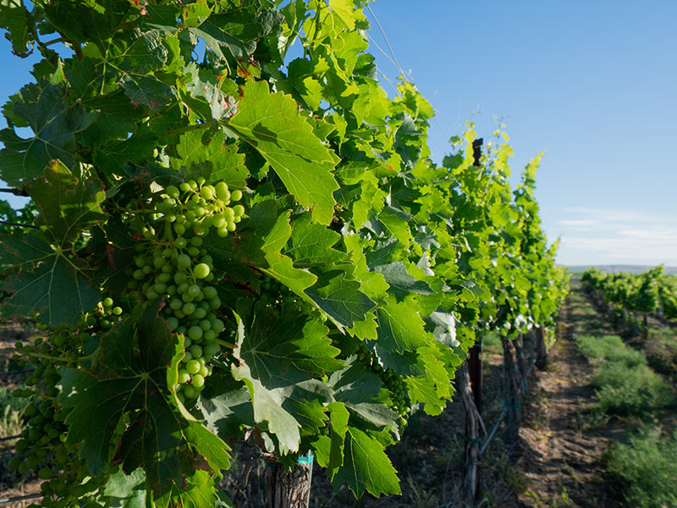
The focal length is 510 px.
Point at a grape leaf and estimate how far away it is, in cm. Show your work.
Location: (142, 400)
Edge pixels: (100, 337), (200, 494)
Apparent size = √((200 - 100)² + (494 - 337)²) = 186 px
True size ≈ 15.3 cm
Depth = focal length · true size / apparent size = 510 · 15.3 / 186 = 42.0 cm
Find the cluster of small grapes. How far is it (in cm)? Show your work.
Location: (188, 271)
Edge pixels: (184, 401), (188, 181)
Apparent size = √((188 - 184)² + (401 - 181)²) = 220 px
True size ≈ 18.6 cm
Depth = focal length · true size / apparent size = 510 · 18.6 / 220 = 43.1 cm
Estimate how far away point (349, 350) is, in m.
0.56
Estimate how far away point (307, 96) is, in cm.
54.9
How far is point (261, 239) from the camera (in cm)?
45.1
